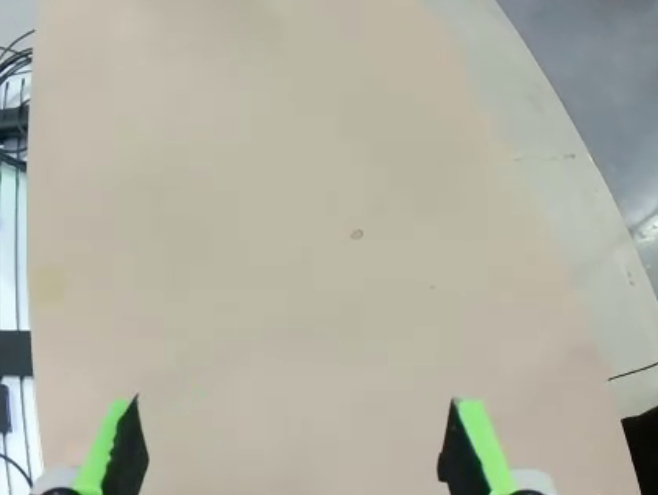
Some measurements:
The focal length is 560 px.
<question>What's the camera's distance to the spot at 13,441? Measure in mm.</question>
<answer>568 millimeters</answer>
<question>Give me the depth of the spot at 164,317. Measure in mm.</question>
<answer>529 millimeters</answer>
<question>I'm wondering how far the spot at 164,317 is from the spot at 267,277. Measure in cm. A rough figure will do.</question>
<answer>11 centimeters</answer>
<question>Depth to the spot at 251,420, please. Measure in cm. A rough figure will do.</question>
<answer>50 centimeters</answer>
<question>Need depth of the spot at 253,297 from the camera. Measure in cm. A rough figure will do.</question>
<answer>55 centimeters</answer>
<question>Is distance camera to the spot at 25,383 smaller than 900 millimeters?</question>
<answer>Yes</answer>
